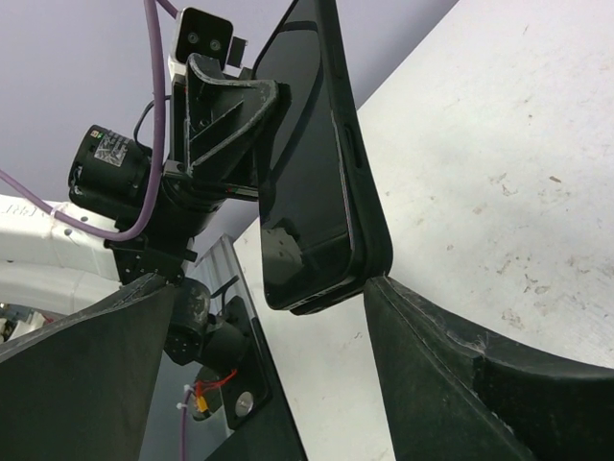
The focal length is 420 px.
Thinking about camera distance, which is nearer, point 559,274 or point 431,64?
point 559,274

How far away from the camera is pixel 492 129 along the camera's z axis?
19.11 inches

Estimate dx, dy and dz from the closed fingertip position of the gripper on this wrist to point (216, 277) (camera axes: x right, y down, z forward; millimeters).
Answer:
(-146, 64, 579)

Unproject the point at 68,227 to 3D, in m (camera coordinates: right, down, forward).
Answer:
(-0.222, -0.003, 0.370)

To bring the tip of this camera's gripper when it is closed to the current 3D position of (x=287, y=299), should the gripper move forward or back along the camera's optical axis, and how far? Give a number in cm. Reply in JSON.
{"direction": "forward", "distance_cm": 4.1}

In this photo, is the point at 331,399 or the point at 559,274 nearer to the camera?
the point at 559,274

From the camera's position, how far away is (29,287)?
41.5cm

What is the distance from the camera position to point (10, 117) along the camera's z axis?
586mm

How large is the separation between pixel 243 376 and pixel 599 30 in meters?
0.559

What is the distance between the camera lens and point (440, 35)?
26.79 inches

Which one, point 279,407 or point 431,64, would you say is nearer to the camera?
point 279,407

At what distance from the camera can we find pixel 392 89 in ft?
2.249

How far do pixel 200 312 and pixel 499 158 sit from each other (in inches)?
14.59

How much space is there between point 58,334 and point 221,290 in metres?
0.616

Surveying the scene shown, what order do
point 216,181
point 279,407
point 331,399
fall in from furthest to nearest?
point 279,407 → point 331,399 → point 216,181

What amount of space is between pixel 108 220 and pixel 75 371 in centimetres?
32.7

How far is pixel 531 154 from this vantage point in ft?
1.408

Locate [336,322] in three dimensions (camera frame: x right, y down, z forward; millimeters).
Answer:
(32, 104, 478)

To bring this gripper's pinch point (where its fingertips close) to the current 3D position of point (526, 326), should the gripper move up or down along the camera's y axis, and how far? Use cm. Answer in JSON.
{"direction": "down", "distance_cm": 5.7}

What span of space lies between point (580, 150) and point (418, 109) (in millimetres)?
249

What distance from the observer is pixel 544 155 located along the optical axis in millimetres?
418

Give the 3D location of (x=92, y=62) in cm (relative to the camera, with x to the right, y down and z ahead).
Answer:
(-31.9, -24.9, 59.3)

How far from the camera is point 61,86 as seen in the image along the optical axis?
23.33 inches

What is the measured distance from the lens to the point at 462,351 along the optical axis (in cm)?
8.1

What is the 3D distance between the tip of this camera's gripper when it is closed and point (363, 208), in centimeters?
4.6

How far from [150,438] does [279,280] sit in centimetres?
53.6

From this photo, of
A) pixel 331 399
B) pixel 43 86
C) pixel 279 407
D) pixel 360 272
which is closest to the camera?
pixel 360 272
